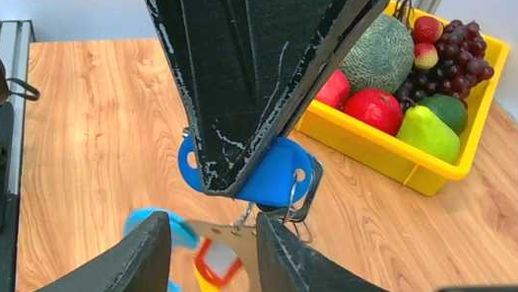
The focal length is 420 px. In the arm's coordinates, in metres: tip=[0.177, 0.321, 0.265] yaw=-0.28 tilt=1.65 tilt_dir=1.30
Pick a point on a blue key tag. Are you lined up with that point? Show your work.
Blue key tag: at (269, 178)
Spot straight below the gripper: (202, 225)
Error right in the image ≈ 0.019 m
Error up in the image ≈ 0.001 m
Image right, in the arm's axes = (cos(yaw), sin(yaw)) = (cos(-0.28), sin(-0.28)) = (0.961, -0.276)
Image up, in the arm's axes = (-sin(yaw), cos(yaw)) = (0.276, 0.961)
Move = error right · image right + error up · image up = 0.019 · (0.961, -0.276) + 0.001 · (0.276, 0.961) = (0.019, -0.004) m
Goal = tip + move = (0.177, 0.321) + (0.019, -0.004) = (0.196, 0.317) m
Length of the move = √(0.019² + (-0.004)²) = 0.019 m
Lined up (within 0.02 m)? 0.019 < 0.02, so yes
